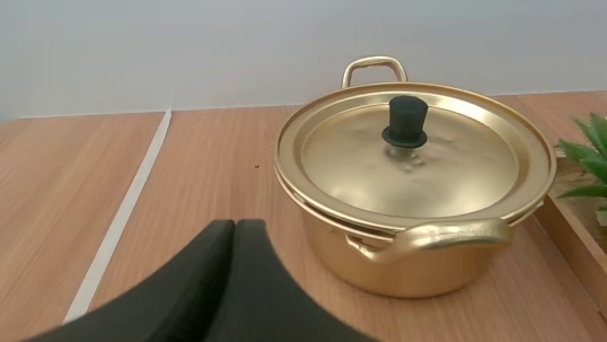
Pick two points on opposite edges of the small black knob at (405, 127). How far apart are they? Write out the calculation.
True size ≈ 3.3 cm
Edge pixels: (403, 147), (410, 96)
Size in the image = sqrt((410 - 403)^2 + (147 - 96)^2) = 51 px
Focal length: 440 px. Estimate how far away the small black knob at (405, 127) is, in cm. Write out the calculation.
Distance = focal length * true size / size in the image = 440 * 3.3 / 51 = 28.5 cm
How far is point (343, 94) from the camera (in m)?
0.35
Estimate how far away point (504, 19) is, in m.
0.44
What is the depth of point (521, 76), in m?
0.48
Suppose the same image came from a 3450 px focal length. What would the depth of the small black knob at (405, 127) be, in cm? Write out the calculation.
Distance = focal length * true size / size in the image = 3450 * 3.3 / 51 = 223.2 cm
